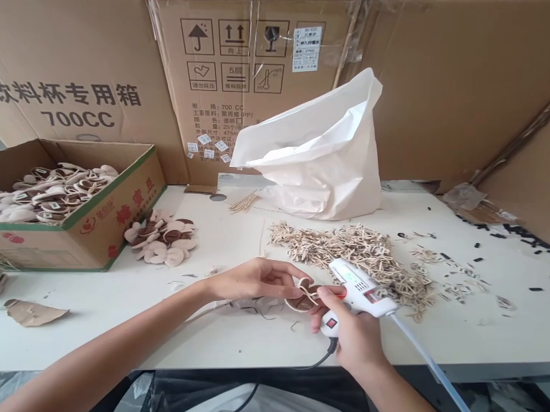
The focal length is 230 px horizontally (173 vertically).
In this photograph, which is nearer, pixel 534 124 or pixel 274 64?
pixel 274 64

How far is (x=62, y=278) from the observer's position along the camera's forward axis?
1.217 feet

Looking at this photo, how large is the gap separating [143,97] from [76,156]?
0.939ft

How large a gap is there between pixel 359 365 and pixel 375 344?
38 millimetres

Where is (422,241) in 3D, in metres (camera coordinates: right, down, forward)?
(0.353, 0.118, 0.580)

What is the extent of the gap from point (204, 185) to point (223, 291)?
49.9cm

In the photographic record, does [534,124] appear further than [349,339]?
Yes

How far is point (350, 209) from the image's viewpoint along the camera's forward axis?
59.4 cm

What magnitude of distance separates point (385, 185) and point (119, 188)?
79.2 cm

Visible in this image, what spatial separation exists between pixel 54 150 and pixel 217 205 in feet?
1.53

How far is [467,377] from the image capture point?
2.712 ft

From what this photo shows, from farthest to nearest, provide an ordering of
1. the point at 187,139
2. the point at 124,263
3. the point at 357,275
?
1. the point at 187,139
2. the point at 124,263
3. the point at 357,275

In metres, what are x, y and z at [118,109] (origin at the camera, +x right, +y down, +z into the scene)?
(-0.374, -0.303, 0.540)

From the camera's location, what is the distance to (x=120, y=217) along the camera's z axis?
426 mm

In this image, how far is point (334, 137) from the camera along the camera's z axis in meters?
0.41

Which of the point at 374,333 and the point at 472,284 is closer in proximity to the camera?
the point at 374,333

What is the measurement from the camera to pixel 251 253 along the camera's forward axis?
47.7cm

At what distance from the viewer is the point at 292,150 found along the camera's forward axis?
1.511 feet

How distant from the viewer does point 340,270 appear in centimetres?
34.8

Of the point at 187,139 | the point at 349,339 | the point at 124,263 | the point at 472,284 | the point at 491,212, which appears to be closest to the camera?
the point at 349,339

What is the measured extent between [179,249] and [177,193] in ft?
0.99

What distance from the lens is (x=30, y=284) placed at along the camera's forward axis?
0.35m

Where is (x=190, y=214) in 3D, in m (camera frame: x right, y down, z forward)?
(-0.223, 0.031, 0.579)
